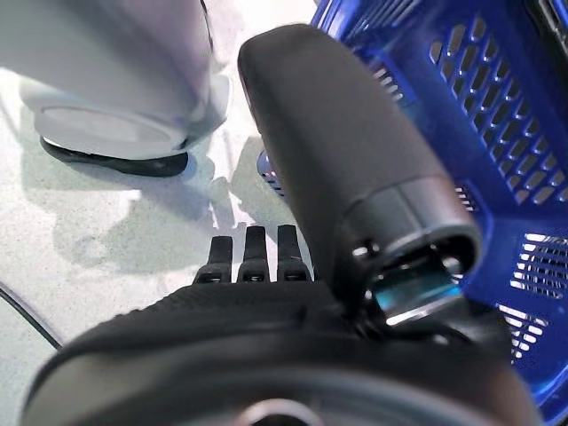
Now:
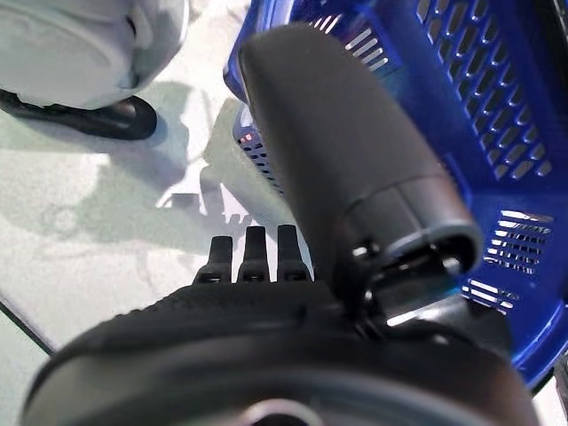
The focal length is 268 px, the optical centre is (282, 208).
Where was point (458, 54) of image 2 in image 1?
[471, 90]
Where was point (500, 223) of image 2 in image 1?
[524, 246]
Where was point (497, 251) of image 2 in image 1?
[523, 275]
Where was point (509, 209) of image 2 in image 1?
[533, 233]
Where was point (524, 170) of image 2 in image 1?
[545, 196]
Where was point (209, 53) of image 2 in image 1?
[233, 94]
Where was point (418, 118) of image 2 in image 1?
[435, 147]
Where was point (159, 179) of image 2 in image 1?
[189, 211]
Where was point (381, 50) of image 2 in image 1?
[395, 87]
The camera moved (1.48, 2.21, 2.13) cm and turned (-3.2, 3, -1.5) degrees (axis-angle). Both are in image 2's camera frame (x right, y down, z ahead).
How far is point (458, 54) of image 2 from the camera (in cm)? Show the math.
Match in image 1: (471, 90)
Lens distortion: small
Corrected for the turn = (471, 90) rotated by (3.2, -3, 1.5) degrees = (458, 81)
Shift in y = 81 - 54 = 27 px
Pixels from centre = 81 - 208 = -127 px
Depth = (focal length × move down - pixels from centre × move ahead) / shift = (268 × 2.21 - (-127) × 2.13) / 27 = (592.28 - (-270.51)) / 27 = 862.79 / 27 = 32.0 cm
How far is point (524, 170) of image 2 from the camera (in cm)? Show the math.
Match in image 1: (545, 196)
Lens distortion: small
Corrected for the turn = (545, 196) rotated by (3.2, -3, 1.5) degrees = (520, 188)
Shift in y = 188 - 170 = 18 px
Pixels from centre = 188 - 208 = -20 px
Depth = (focal length × move down - pixels from centre × move ahead) / shift = (268 × 2.21 - (-20) × 2.13) / 18 = (592.28 - (-42.6)) / 18 = 634.88 / 18 = 35.3 cm
